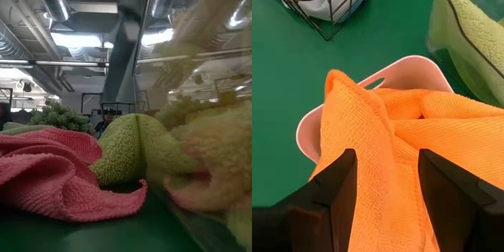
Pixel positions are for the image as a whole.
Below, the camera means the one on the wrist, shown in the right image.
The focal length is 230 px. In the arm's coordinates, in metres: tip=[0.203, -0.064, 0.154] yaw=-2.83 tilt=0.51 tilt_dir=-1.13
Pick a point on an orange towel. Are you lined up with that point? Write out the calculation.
Orange towel: pixel (452, 131)
Where the gripper would land: (387, 162)
Error right in the picture ≈ 0.049 m
Error up in the picture ≈ 0.023 m
Picture right, in the arm's axes = (cos(yaw), sin(yaw)) = (cos(-2.83), sin(-2.83)) = (-0.952, -0.307)
Picture up, in the arm's axes = (-sin(yaw), cos(yaw)) = (0.307, -0.952)
Move = error right × picture right + error up × picture up = 0.049 × (-0.952, -0.307) + 0.023 × (0.307, -0.952) = (-0.040, -0.037) m
New position = tip + move = (0.203, -0.064) + (-0.040, -0.037) = (0.163, -0.101) m
Distance to move = √((-0.040)² + (-0.037)²) = 0.054 m
Lined up (within 0.02 m)? 0.054 ≥ 0.02, so no
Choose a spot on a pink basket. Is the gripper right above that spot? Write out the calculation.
Pink basket: pixel (406, 67)
Where the gripper would land: (387, 162)
Error right in the picture ≈ 0.019 m
Error up in the picture ≈ 0.084 m
Picture right, in the arm's axes = (cos(yaw), sin(yaw)) = (cos(-2.83), sin(-2.83)) = (-0.952, -0.307)
Picture up, in the arm's axes = (-sin(yaw), cos(yaw)) = (0.307, -0.952)
Move = error right × picture right + error up × picture up = 0.019 × (-0.952, -0.307) + 0.084 × (0.307, -0.952) = (0.008, -0.086) m
New position = tip + move = (0.203, -0.064) + (0.008, -0.086) = (0.211, -0.150) m
Distance to move = √(0.008² + (-0.086)²) = 0.086 m
Lined up (within 0.02 m)? 0.086 ≥ 0.02, so no
